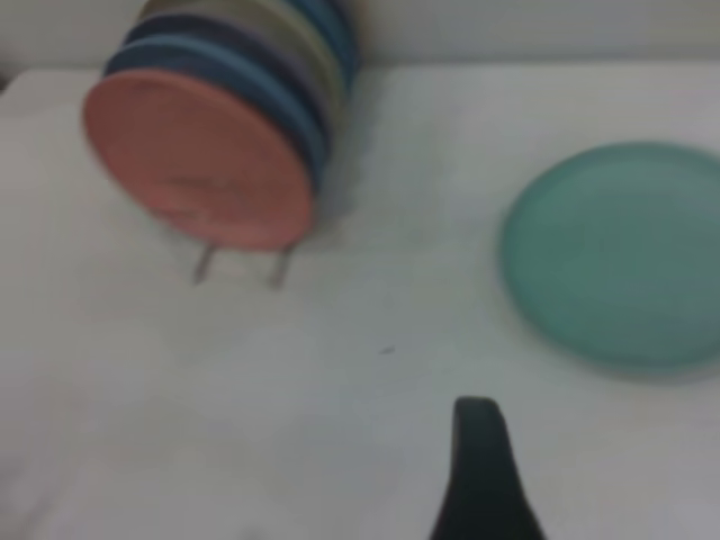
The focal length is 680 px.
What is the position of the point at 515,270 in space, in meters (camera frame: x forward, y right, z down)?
(0.525, 0.124, -0.004)

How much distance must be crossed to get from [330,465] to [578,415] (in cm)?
17.5

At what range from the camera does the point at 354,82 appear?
28.36 inches

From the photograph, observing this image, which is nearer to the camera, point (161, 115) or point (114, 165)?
point (161, 115)

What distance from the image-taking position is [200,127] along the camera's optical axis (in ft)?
1.667

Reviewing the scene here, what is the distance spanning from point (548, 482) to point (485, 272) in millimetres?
169

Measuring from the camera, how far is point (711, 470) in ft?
1.347

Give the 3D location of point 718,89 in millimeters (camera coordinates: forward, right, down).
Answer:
(566, 299, -153)

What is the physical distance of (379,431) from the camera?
0.493 m

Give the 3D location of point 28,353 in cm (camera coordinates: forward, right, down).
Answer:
(64.7, -30.4, 7.3)

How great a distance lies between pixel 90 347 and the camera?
62.6 cm

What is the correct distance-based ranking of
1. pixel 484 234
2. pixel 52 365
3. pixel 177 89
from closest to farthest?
pixel 177 89 < pixel 484 234 < pixel 52 365

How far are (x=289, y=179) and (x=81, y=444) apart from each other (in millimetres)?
279

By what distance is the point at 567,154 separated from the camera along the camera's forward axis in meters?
0.578

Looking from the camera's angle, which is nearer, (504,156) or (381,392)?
(381,392)

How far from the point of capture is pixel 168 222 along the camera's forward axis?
2.070 ft

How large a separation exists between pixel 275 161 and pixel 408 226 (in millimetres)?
138

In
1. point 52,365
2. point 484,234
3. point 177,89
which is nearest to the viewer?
point 177,89

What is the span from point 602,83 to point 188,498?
48.9 centimetres

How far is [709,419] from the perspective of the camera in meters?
0.427

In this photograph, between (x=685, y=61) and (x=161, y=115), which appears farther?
(x=685, y=61)

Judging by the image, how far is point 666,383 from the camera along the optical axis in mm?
448

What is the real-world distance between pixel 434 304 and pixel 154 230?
30.9 centimetres
